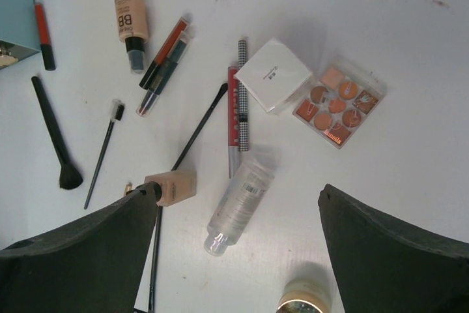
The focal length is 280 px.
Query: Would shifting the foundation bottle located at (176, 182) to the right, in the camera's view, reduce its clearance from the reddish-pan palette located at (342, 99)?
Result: yes
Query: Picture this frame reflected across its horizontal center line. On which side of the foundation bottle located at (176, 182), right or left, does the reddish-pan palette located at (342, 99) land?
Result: right
